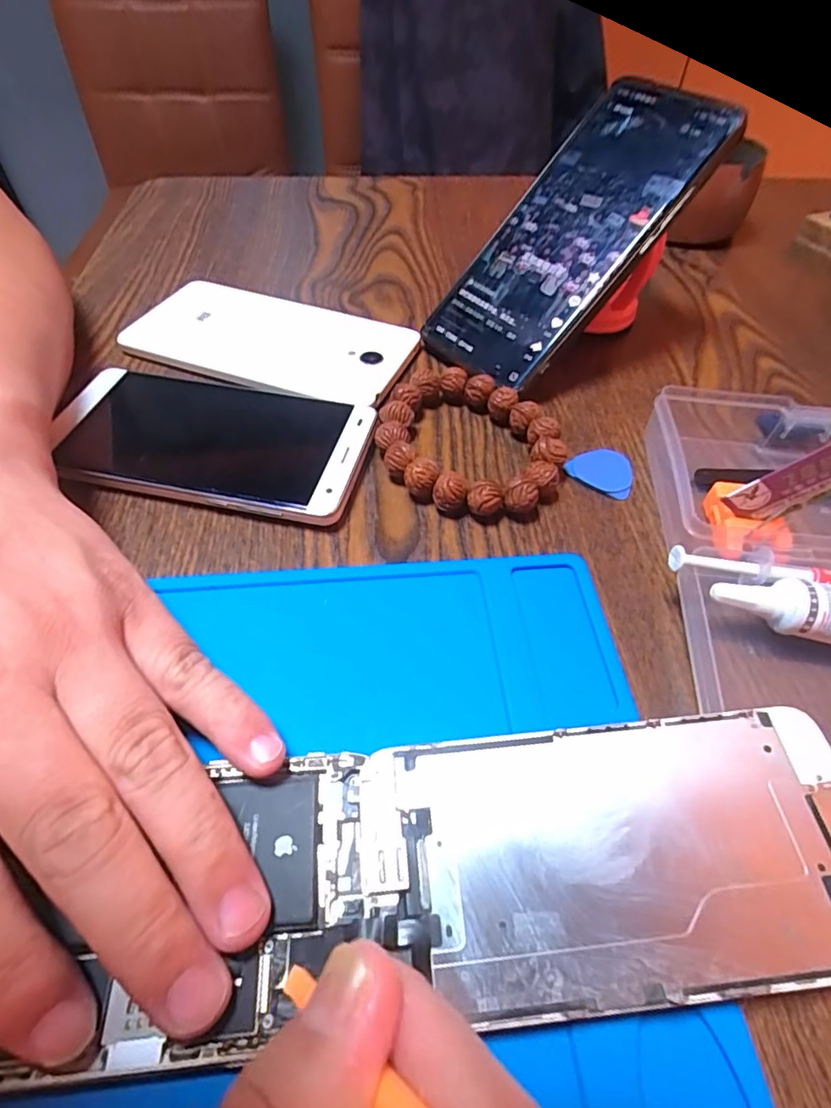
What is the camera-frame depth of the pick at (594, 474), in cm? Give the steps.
Edges: (565, 462), (631, 490)
Actual size across the view ~ 3.2 cm
Size in pixels = sqrt((631 - 565)**2 + (490 - 462)**2) = 72 px
Focal length ~ 550 px
Depth = focal length * actual size / size in pixels = 550 * 3.2 / 72 = 24.4 cm
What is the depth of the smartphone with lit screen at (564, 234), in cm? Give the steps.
Edges: (687, 91), (464, 369)
Actual size across the view ~ 18.0 cm
Size in pixels = sqrt((687 - 464)**2 + (369 - 91)**2) = 356 px
Depth = focal length * actual size / size in pixels = 550 * 18.0 / 356 = 27.8 cm
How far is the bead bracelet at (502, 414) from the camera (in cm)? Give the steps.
Edges: (375, 445), (565, 445)
Actual size across the view ~ 8.6 cm
Size in pixels = 565 - 375 = 190 px
Depth = focal length * actual size / size in pixels = 550 * 8.6 / 190 = 24.9 cm
